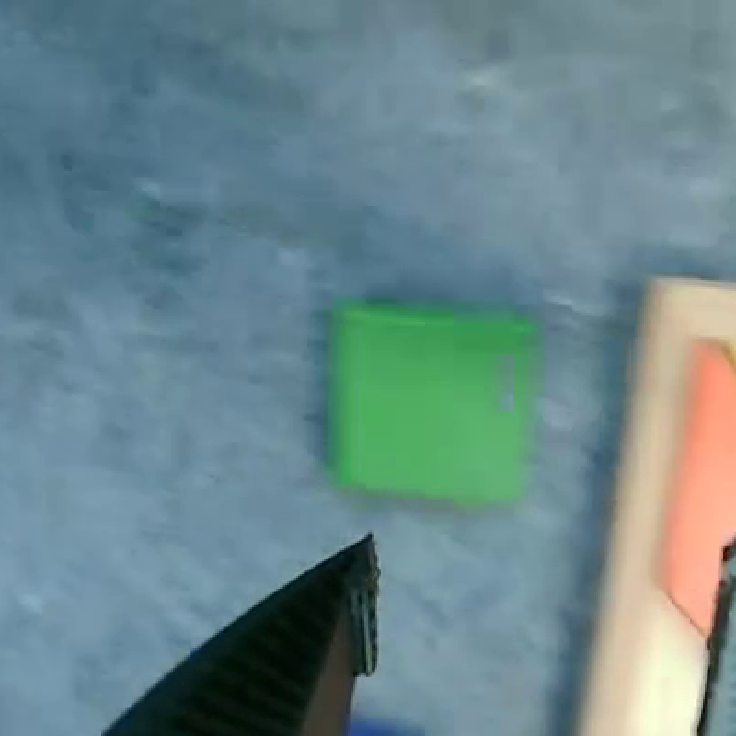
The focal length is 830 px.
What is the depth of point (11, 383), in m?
0.160
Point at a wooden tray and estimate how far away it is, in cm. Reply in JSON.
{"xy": [648, 663], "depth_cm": 18.0}
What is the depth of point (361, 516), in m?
0.170
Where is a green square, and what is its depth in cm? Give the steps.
Position in the image: (431, 385)
Endpoints: (332, 396), (532, 411)
Span in pixels = sqrt((532 - 332)**2 + (411 - 396)**2) = 201 px
True span ~ 3.7 cm
Depth = focal length * true span / span in pixels = 830 * 3.7 / 201 = 15.3 cm
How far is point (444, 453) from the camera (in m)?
0.155
